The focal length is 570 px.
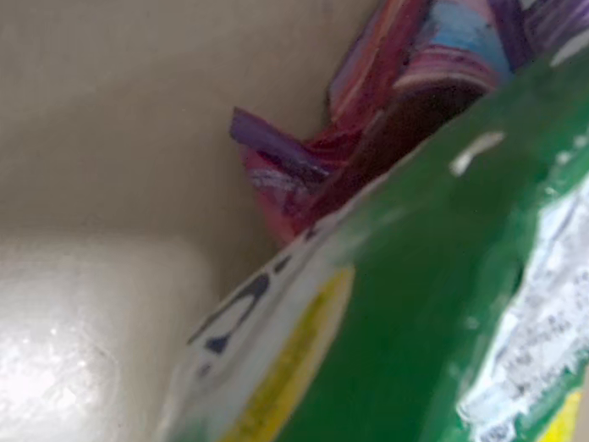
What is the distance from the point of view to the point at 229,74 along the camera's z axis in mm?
124

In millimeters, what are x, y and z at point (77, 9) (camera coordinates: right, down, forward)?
(-40, -37, 106)

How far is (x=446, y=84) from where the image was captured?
0.111 metres

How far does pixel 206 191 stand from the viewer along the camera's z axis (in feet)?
0.425

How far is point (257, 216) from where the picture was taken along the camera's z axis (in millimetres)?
138

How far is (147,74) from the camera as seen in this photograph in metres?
0.115

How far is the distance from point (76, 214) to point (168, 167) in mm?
21

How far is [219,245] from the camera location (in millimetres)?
136

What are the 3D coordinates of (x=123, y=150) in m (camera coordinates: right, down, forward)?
(-0.035, -0.014, 0.118)

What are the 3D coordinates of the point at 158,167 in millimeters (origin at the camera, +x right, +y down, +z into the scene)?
(-29, -11, 123)

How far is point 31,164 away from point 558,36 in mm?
111

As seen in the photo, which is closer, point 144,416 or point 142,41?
point 142,41

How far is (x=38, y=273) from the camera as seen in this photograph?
118 millimetres

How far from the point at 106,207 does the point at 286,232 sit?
0.038m

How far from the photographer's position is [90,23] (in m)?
0.108

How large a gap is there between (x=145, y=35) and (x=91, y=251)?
1.71 inches

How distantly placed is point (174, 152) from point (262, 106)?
22 mm

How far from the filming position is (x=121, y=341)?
131 mm

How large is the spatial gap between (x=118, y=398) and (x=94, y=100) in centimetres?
6.5
